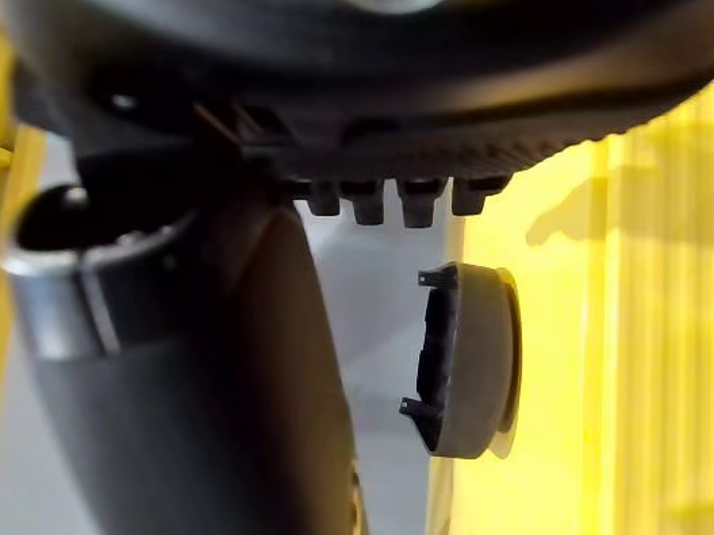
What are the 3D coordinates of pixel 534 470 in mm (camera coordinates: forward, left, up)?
(192, -83, -95)

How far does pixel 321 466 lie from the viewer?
0.228 feet

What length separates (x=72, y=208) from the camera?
0.053 m

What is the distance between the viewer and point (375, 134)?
0.064 metres

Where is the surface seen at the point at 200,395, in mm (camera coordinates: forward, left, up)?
(51, 19, -16)

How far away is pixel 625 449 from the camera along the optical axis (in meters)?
0.135

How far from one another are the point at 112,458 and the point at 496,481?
0.251 meters

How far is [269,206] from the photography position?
0.216 feet

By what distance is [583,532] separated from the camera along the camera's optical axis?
14.8 cm

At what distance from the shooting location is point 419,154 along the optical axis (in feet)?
0.242

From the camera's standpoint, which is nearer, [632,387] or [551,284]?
[632,387]

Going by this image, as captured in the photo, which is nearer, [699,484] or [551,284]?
[699,484]

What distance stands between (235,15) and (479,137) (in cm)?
4.0

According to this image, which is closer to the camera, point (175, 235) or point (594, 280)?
point (175, 235)

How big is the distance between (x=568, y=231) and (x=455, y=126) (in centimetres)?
14.2

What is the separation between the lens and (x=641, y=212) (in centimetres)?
13.6

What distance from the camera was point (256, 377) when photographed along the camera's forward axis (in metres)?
0.057

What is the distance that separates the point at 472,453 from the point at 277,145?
218 mm

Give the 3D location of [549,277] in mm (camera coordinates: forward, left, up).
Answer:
(198, -93, -5)

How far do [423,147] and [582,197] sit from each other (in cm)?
12.9

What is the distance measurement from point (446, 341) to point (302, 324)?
175 mm

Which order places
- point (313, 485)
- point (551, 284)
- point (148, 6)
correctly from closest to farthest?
point (148, 6)
point (313, 485)
point (551, 284)

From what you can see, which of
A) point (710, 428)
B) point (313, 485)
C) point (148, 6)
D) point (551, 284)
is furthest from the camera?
point (551, 284)
